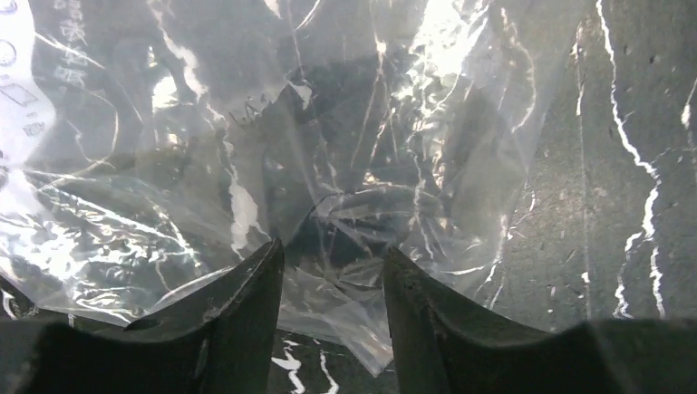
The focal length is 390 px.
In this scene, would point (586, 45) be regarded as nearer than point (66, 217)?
Yes

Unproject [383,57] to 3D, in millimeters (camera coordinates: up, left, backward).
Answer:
(48, -12, -135)

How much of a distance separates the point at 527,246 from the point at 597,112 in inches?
2.02

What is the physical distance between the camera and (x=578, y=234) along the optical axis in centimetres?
14.4

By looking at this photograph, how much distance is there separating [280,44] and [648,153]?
13.1 cm

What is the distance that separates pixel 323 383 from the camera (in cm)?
17.1

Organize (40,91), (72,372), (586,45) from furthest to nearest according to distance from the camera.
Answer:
(40,91)
(586,45)
(72,372)

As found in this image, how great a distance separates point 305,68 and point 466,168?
0.220 feet

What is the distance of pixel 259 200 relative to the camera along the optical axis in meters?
0.152

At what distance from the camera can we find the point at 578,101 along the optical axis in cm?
13.2

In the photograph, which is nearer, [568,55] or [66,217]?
[568,55]

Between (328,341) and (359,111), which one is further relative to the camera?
(328,341)

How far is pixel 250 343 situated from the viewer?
0.332ft

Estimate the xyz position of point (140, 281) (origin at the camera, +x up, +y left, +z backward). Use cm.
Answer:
(-3.7, 9.1, -16.8)

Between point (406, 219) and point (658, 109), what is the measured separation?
0.295 feet

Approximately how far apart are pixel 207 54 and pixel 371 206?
8.1 centimetres

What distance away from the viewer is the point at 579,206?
0.141 metres

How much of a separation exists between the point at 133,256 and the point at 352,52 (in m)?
0.124

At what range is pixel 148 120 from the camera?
0.149 metres

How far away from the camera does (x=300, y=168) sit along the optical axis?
0.148 meters

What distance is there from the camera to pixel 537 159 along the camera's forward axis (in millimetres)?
138

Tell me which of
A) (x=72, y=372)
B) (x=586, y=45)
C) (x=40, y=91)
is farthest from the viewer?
(x=40, y=91)

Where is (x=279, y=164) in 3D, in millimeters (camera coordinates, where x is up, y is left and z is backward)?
(12, 26, -148)
